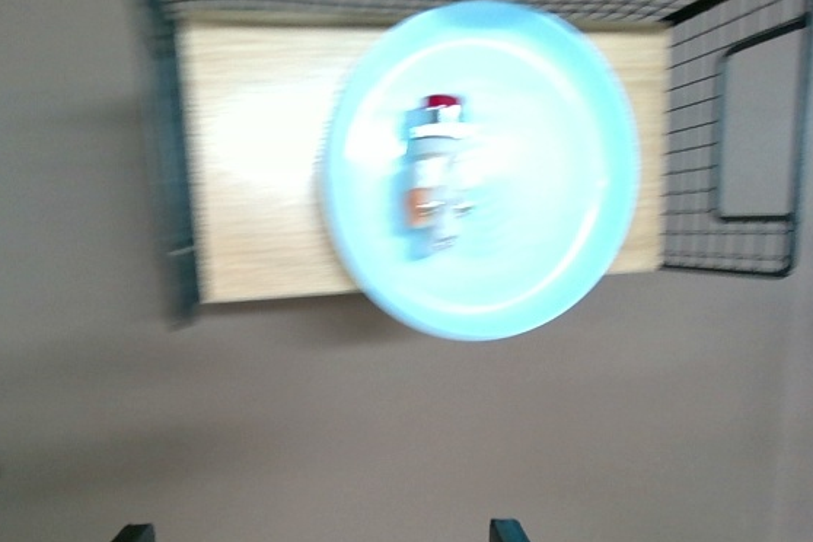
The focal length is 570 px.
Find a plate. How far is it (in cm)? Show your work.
Location: (547, 107)
Edges: (481, 2), (481, 338)
Size in pixels = 338 - 2 = 336 px
Real size: about 18.5 cm
Distance = focal length * real size / size in pixels = 570 * 18.5 / 336 = 31.4 cm
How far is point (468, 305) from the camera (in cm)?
33.0
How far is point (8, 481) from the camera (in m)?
0.461
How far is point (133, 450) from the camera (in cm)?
47.7
